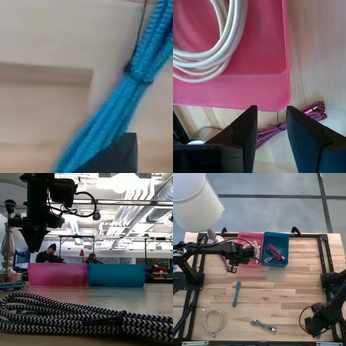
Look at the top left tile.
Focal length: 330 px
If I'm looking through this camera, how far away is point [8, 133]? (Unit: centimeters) Its depth is about 18.4 centimeters.
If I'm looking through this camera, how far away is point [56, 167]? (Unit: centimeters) Its depth is about 19.8 centimeters.
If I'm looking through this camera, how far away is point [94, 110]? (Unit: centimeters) Its depth is about 18.2 centimeters.
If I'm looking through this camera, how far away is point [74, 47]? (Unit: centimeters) Its depth is about 16.1 centimeters.
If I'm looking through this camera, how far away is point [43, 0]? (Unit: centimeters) Its depth is about 14.8 centimeters.
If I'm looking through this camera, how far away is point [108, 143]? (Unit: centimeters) Its depth is about 18.1 centimeters.
